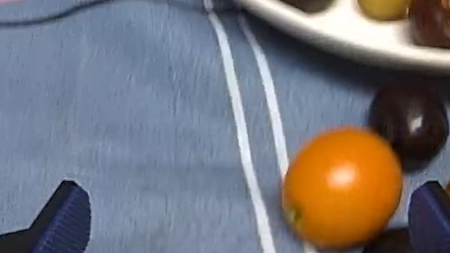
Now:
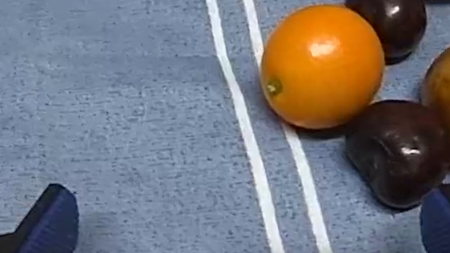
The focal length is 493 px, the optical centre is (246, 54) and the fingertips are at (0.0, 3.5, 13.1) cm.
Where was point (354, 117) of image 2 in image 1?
[370, 240]
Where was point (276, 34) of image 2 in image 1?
[298, 160]
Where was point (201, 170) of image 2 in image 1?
out of view
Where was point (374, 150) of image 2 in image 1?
out of view
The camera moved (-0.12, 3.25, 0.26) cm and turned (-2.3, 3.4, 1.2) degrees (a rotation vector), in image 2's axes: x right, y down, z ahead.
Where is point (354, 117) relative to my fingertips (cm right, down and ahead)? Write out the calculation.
In image 1: (370, 240)
Lens distortion: too large to triangulate
Depth by eye ≈ 14.2 cm
Right of the camera = (x - centre x) * depth / focal length = (354 - 246) * 14.2 / 493 = 3.1 cm
Down from the camera = (y - centre y) * depth / focal length = (117 - 54) * 14.2 / 493 = 1.8 cm
From the fingertips = (right, down, depth) - fingertips = (3.1, 1.8, 14.2) - (0.0, 3.5, 13.1) = (3.1, -1.7, 1.1) cm
Would closing now pinch that exact spot? maybe
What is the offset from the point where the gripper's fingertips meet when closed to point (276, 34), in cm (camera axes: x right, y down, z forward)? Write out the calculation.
In image 1: (298, 160)
Lens distortion: small
Without the rotation = (298, 160) rotated by (2.3, -3.4, -1.2) degrees = (270, 138)
Parallax in y = 138 - 34 = 104 px
Pixels from centre = 138 - 54 = 84 px
Depth = (focal length * move down - pixels from centre * move ahead) / parallax = (493 * 3.25 - 84 * 0.26) / 104 = (1602.25 - 21.84) / 104 = 1580.41 / 104 = 15.2 cm
Right of the camera = (x - centre x) * depth / focal length = (276 - 246) * 15.2 / 493 = 0.9 cm
Down from the camera = (y - centre y) * depth / focal length = (34 - 54) * 15.2 / 493 = -0.6 cm
From the fingertips = (right, down, depth) - fingertips = (0.9, -0.6, 15.2) - (0.0, 3.5, 13.1) = (0.9, -4.1, 2.1) cm
Would closing now pinch that exact spot? no
